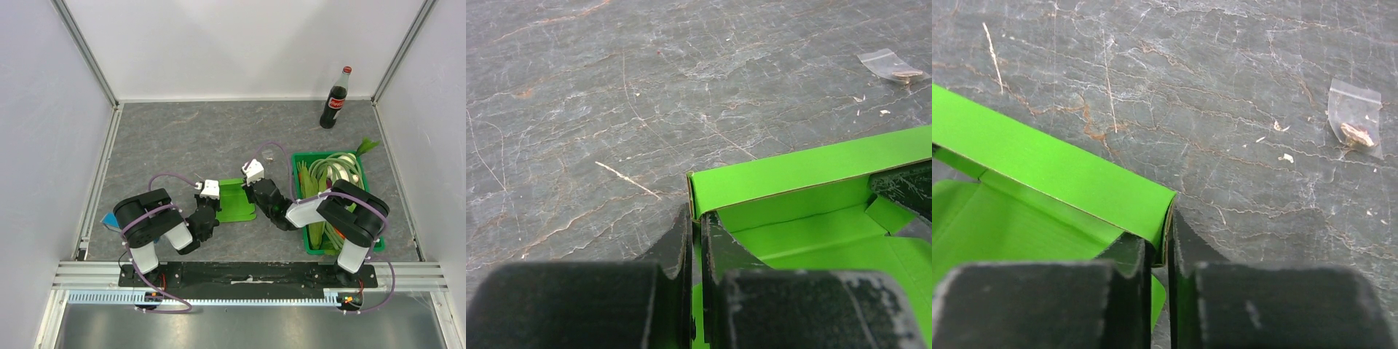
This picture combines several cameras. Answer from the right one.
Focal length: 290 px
Q1. Q: lateral offset of the box at (1055, 179) from the end effector's fingertips. [m] No need to be exact.
A1. left 0.04

